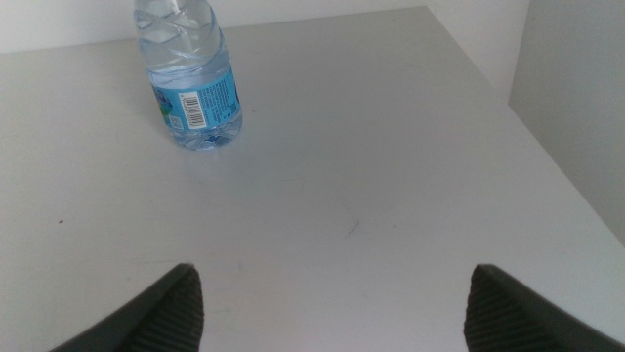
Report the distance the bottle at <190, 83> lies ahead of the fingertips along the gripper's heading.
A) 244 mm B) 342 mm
A
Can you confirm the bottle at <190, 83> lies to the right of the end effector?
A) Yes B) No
B
